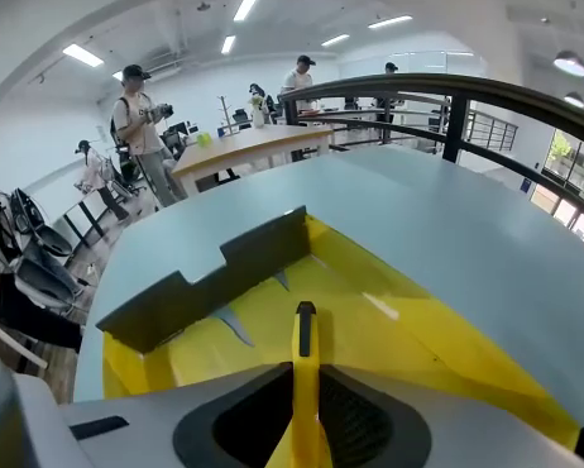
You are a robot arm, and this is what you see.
(1) Give me the range from the camera to pixel (262,338). (in centimetres)
Solution: 13.1 cm
(2) Give me the range from the camera to pixel (408,196). (in centimetres)
Solution: 27.9 cm
(3) Give me the range from the camera to pixel (223,307). (in centimetres)
Solution: 15.5 cm
(4) Give me the range from the camera to pixel (330,247). (in centimetres)
Solution: 16.4 cm
